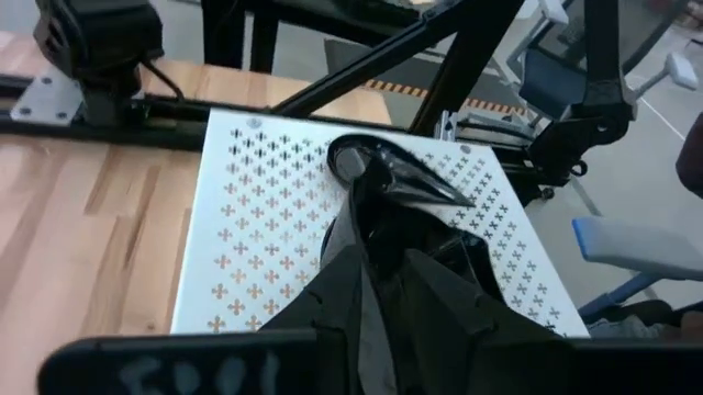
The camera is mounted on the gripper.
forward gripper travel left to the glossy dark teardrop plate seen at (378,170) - 12 centimeters
